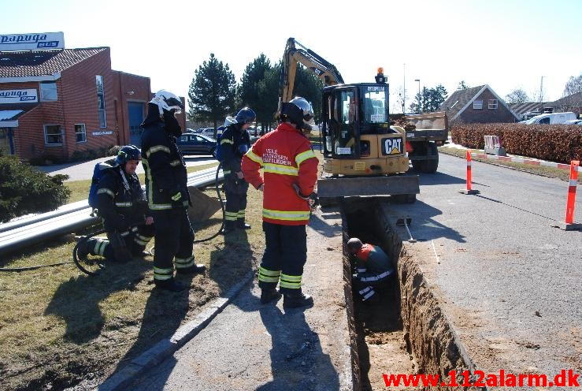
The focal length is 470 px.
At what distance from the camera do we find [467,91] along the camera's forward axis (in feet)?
176

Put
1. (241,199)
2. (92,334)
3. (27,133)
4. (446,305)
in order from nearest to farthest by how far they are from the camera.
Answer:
(92,334) < (446,305) < (241,199) < (27,133)

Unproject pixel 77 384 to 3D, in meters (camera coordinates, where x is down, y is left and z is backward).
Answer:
(1.37, 1.55, -3.44)

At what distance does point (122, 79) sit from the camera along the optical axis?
35.8m

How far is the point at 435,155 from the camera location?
1634cm

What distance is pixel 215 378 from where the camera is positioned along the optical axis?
138 inches

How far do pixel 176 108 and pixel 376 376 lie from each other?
3522mm

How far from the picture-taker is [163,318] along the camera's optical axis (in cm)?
450

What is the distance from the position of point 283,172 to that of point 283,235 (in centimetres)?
64

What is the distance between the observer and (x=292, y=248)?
4750 millimetres

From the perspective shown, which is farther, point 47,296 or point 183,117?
point 183,117

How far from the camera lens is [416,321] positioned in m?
5.32

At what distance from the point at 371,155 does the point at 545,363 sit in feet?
23.6

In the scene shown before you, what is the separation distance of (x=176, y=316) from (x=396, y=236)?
14.3 feet

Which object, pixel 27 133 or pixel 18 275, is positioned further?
pixel 27 133

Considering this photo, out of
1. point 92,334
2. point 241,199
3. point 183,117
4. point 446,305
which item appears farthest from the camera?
point 183,117

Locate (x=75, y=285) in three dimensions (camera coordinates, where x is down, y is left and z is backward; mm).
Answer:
(984, 2355, -5156)

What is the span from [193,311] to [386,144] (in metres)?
6.82

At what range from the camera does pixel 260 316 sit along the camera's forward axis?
4.67 m

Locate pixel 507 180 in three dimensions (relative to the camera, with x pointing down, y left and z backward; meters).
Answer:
(-0.45, -6.68, -14.58)

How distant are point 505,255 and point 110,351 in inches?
199

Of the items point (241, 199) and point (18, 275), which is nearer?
point (18, 275)

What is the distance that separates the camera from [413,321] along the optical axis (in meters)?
5.47
